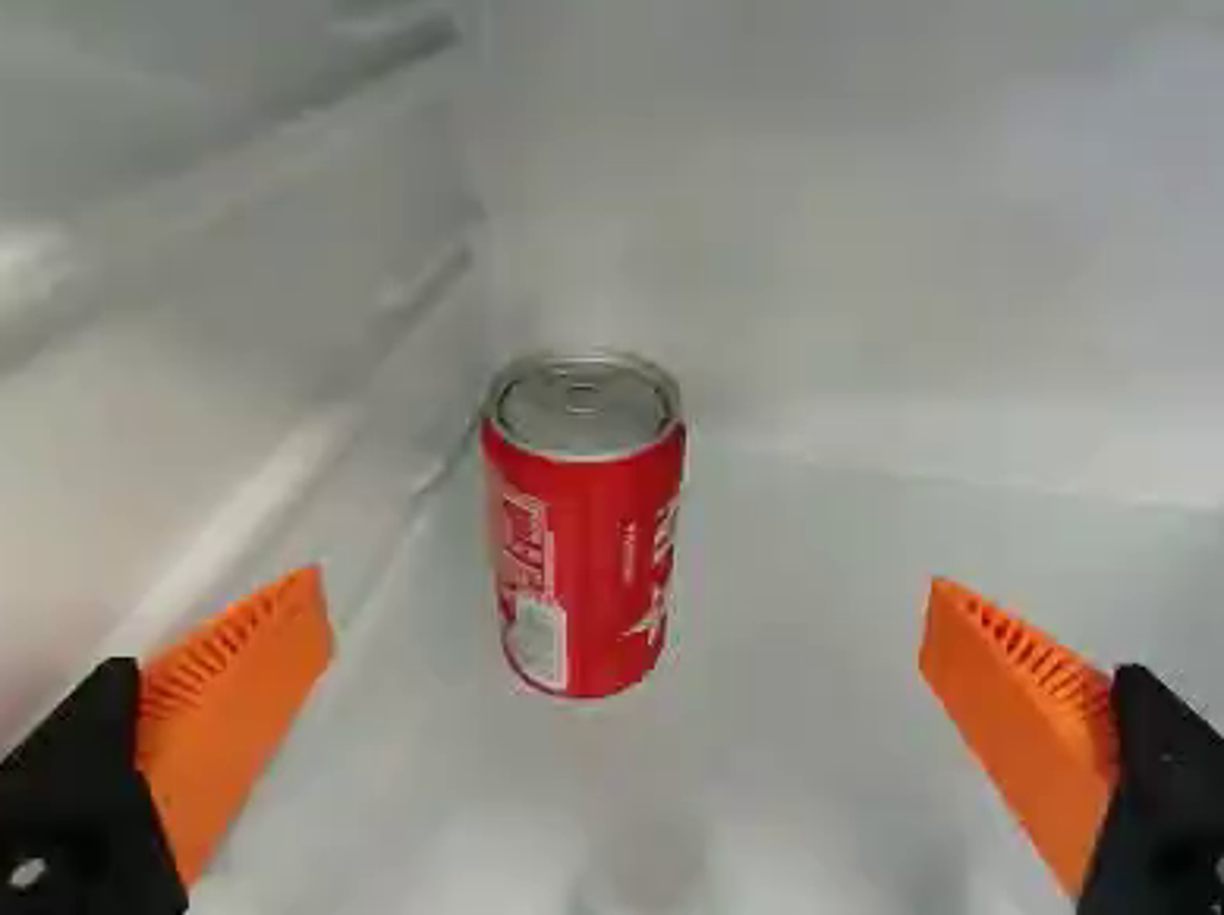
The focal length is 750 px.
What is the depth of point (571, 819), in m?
0.24
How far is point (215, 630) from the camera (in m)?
0.14
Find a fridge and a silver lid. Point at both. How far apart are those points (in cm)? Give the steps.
Fridge: at (1049, 70), depth ≈ 26.9 cm
Silver lid: at (593, 407), depth ≈ 20.6 cm
Offset in the image plane ≈ 20.3 cm
Depth offset = 26.9 - 20.6 = 6.3 cm
Straight-line distance = sqrt(offset in the image plane^2 + depth offset^2) = sqrt(20.3^2 + 6.3^2) = 21.3 cm
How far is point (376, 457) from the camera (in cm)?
26.7
